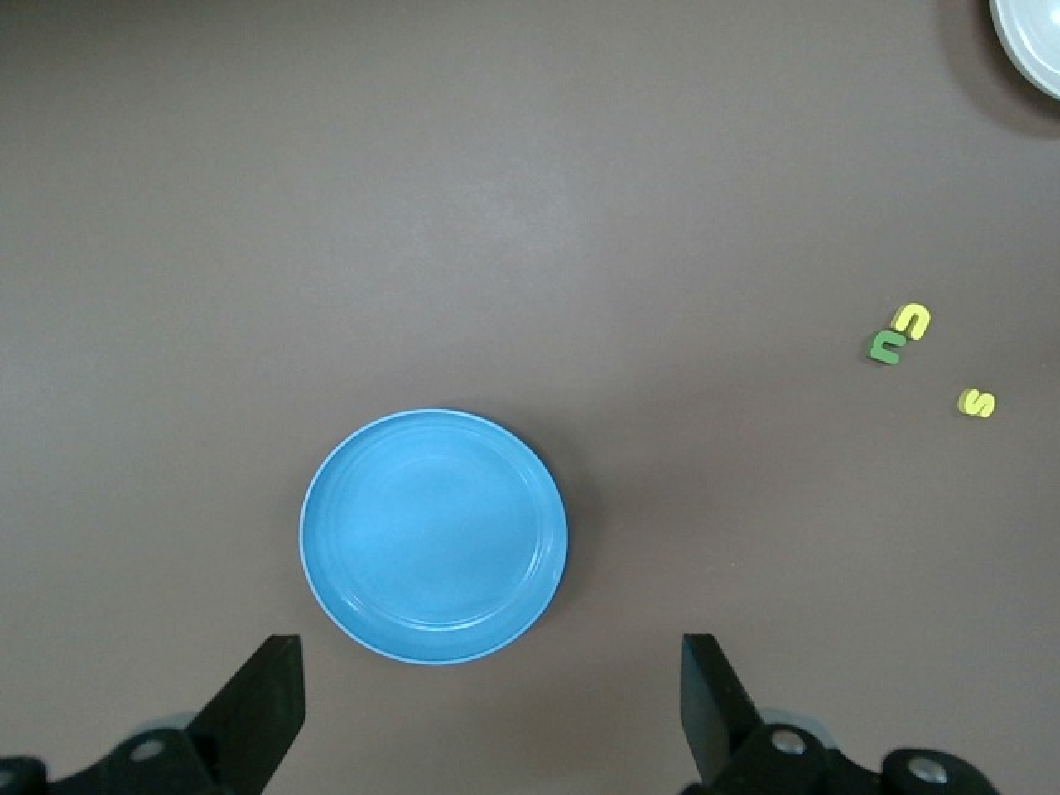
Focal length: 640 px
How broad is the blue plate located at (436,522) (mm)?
Roughly 198 mm.
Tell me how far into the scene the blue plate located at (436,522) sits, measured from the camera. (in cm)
Depth: 49.1 cm.
